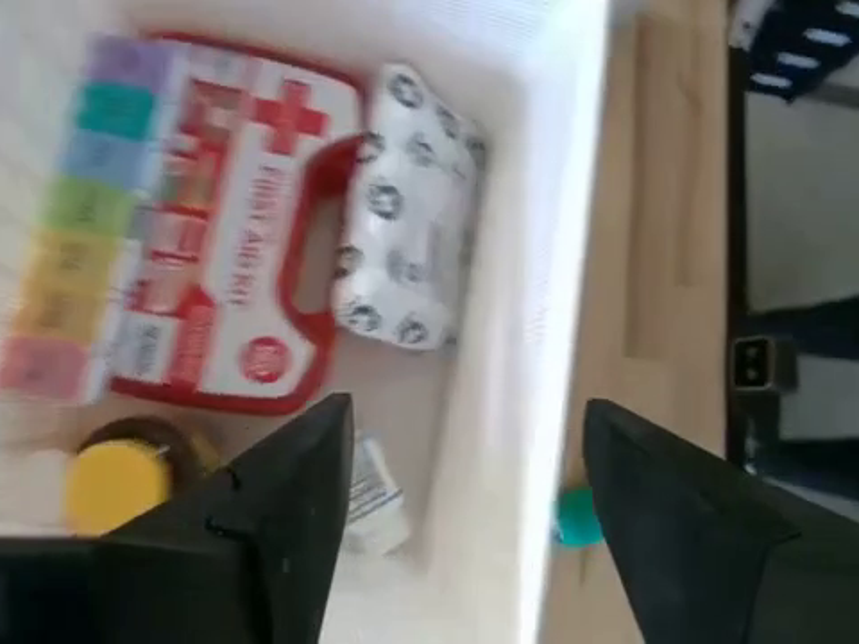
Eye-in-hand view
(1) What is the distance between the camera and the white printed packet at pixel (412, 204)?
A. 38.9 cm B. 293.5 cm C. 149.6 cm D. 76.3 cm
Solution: A. 38.9 cm
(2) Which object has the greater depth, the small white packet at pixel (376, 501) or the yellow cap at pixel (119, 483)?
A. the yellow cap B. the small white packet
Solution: B. the small white packet
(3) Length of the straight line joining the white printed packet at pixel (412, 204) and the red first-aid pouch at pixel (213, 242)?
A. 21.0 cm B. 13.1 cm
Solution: B. 13.1 cm
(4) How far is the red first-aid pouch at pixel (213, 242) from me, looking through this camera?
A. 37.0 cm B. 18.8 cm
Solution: A. 37.0 cm
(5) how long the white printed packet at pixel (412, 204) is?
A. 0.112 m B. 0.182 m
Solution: B. 0.182 m
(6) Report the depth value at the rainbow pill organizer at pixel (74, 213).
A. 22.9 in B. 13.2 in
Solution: B. 13.2 in
